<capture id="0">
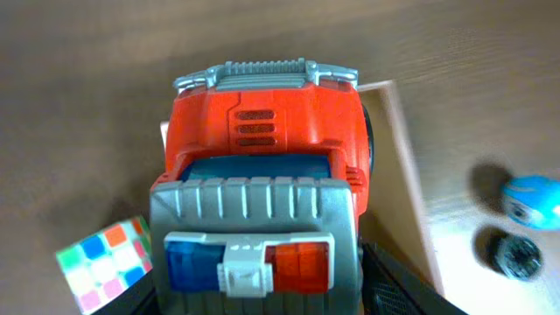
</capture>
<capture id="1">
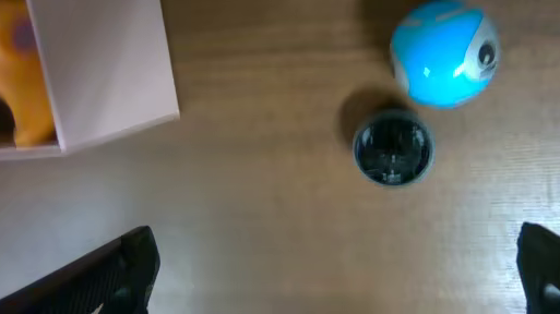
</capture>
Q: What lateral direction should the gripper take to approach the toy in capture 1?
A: Left.
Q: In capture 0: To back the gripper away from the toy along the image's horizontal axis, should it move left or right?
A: Left.
